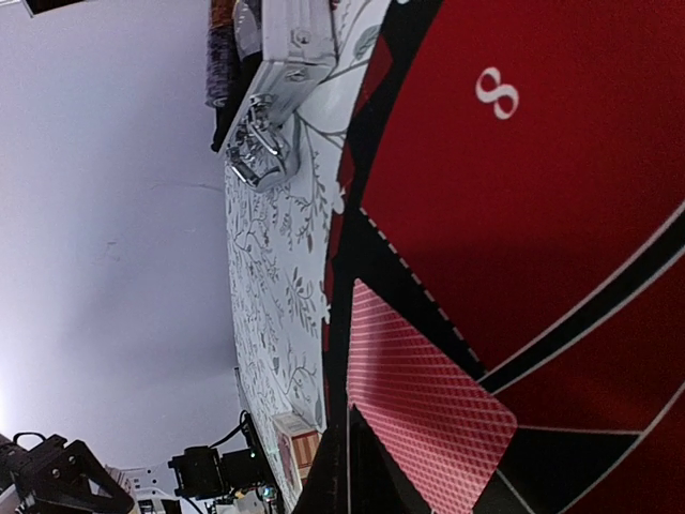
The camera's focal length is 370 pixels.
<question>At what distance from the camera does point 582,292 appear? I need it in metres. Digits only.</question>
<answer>0.06</answer>
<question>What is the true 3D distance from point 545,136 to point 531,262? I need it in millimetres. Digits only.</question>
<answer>27</answer>
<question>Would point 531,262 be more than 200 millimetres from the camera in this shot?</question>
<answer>No</answer>
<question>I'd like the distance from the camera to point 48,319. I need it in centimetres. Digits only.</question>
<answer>51</answer>
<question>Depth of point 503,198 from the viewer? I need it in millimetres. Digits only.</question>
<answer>76</answer>
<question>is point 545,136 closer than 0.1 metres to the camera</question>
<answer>Yes</answer>
